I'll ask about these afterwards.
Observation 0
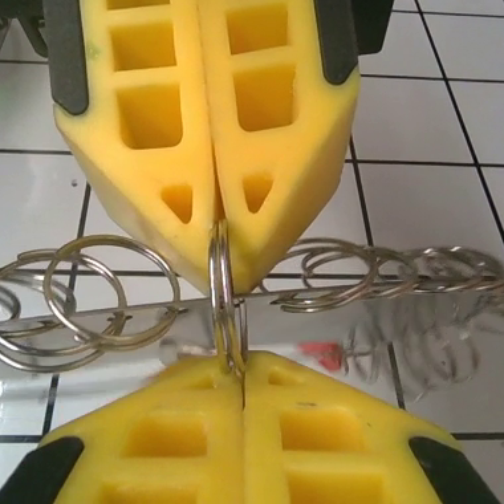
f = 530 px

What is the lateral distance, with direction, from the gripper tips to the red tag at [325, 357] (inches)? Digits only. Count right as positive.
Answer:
2.1
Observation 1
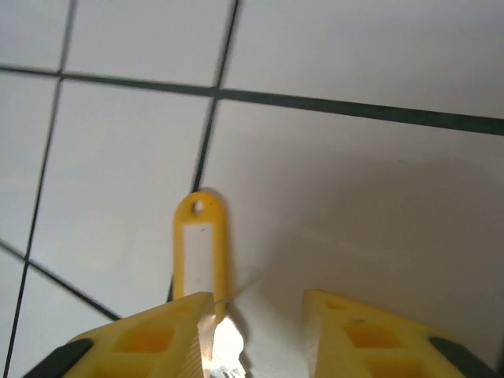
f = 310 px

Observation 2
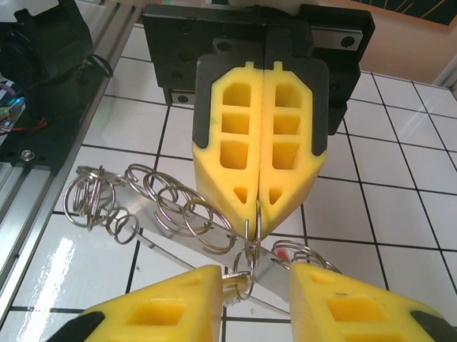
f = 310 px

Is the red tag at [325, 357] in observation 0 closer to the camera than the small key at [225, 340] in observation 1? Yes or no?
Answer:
No.
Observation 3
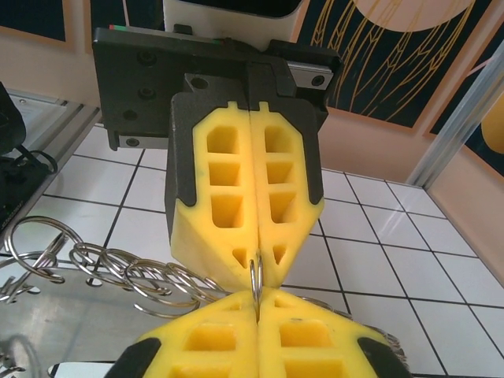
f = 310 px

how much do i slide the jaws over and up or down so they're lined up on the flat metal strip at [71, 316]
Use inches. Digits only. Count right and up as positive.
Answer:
[-6.8, -6.4]
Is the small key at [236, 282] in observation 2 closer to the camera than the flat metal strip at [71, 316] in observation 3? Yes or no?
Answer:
Yes.
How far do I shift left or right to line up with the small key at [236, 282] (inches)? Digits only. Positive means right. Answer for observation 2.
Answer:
-0.3
